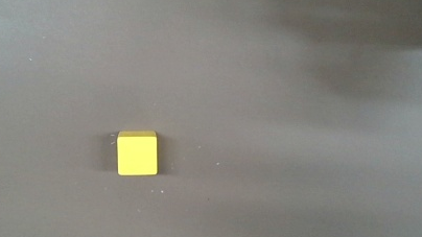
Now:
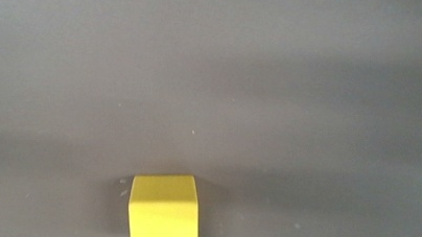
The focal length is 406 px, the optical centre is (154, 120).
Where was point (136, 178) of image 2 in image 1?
[120, 132]
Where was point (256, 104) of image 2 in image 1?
[190, 87]
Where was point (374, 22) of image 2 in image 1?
[251, 42]
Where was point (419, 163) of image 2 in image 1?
[285, 123]
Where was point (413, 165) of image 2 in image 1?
[281, 124]
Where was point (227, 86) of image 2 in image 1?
[173, 76]
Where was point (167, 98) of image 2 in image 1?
[139, 83]
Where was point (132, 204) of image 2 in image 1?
[119, 138]
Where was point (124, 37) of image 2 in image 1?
[116, 48]
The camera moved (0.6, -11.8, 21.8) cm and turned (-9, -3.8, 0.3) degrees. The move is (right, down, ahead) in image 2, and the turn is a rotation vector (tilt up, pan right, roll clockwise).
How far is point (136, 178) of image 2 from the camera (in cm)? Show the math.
In image 1: (120, 132)
Lens distortion: small
Corrected for the turn = (120, 132) rotated by (9, 3.8, -0.3) degrees = (147, 68)
Disparity in y = 68 - 178 = -110 px
Pixels from centre = 68 - 120 = -52 px
Depth = (focal length * move down - pixels from centre * move ahead) / disparity = (406 * (-11.8) - (-52) * 21.8) / (-110) = (-4790.8 - (-1133.6)) / (-110) = -3657.2 / (-110) = 33.2 cm
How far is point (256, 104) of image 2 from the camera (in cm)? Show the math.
In image 1: (190, 87)
Lens distortion: small
Corrected for the turn = (190, 87) rotated by (9, 3.8, -0.3) degrees = (218, 21)
Disparity in y = 21 - 104 = -83 px
Pixels from centre = 21 - 120 = -99 px
Depth = (focal length * move down - pixels from centre * move ahead) / disparity = (406 * (-11.8) - (-99) * 21.8) / (-83) = (-4790.8 - (-2158.2)) / (-83) = -2632.6 / (-83) = 31.7 cm
